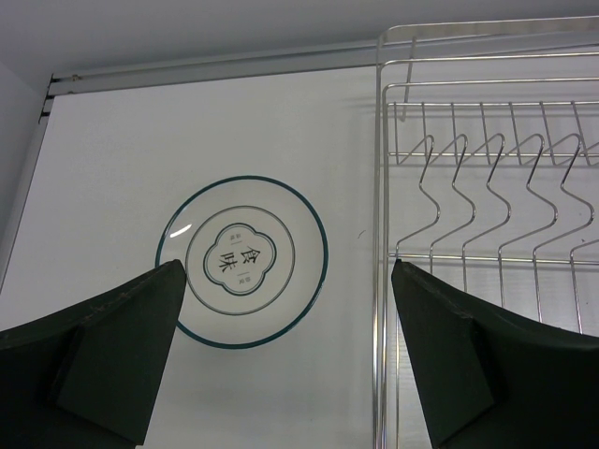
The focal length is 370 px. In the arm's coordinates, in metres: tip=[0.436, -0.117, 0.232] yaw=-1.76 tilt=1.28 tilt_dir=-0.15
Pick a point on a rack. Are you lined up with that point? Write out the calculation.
Rack: pixel (488, 159)
Going straight down, the gripper lands at: (321, 335)
Offset right in the picture ≈ 0.185 m
Offset up in the picture ≈ 0.177 m
Picture right, in the arm's axes = (cos(yaw), sin(yaw)) = (cos(-1.76), sin(-1.76)) = (-0.188, -0.982)
Picture up, in the arm's axes = (-sin(yaw), cos(yaw)) = (0.982, -0.188)
Move = offset right * picture right + offset up * picture up = 0.185 * (-0.188, -0.982) + 0.177 * (0.982, -0.188) = (0.139, -0.215) m
New position = tip + move = (0.436, -0.117) + (0.139, -0.215) = (0.575, -0.332) m
Distance to move = sqrt(0.139^2 + (-0.215)^2) = 0.256 m
Lined up (within 0.02 m)? 0.256 >= 0.02, so no
